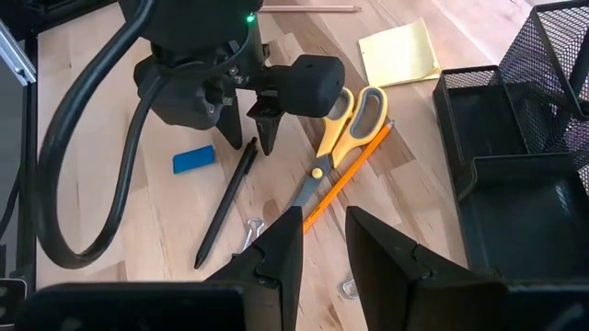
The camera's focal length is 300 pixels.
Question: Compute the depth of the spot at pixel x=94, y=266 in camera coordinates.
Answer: 29.4 cm

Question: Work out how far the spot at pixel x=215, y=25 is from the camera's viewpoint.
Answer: 16.8 cm

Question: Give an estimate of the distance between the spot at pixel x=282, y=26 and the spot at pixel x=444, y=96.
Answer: 23.1 cm

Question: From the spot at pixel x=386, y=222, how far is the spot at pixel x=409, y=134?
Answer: 9.5 cm

